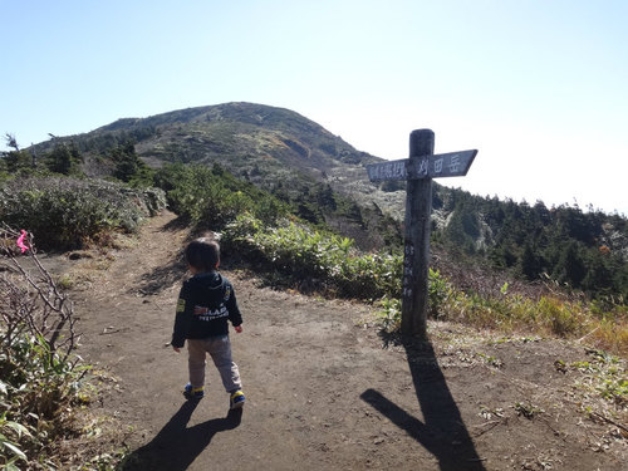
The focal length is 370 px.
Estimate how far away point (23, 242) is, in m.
2.275
